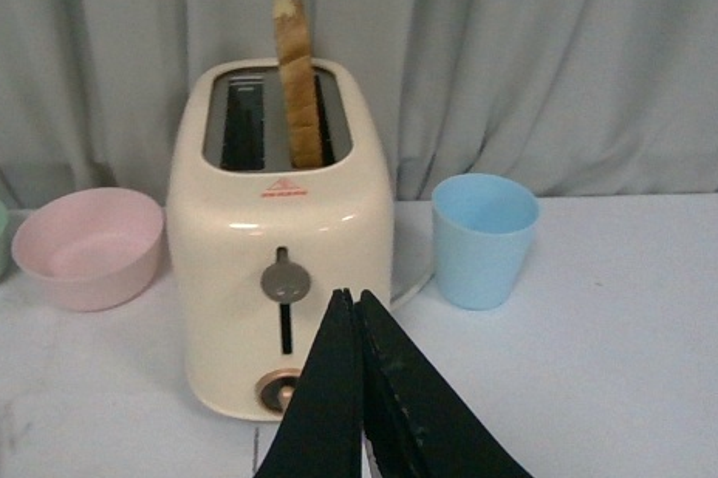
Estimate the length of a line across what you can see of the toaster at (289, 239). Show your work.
True size ≈ 12.1 cm
Opposite edges: (167, 239), (392, 239)
Size in pixels = 392 − 167 = 225 px
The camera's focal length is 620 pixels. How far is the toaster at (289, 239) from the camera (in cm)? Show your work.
Distance from the camera = focal length × true size / size in pixels = 620 × 12.1 / 225 = 33.3 cm
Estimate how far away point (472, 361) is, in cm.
42.7
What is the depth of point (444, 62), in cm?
49.4
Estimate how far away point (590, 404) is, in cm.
39.6
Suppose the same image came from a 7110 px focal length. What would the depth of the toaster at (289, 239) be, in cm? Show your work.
Distance from the camera = focal length × true size / size in pixels = 7110 × 12.1 / 225 = 382.4 cm
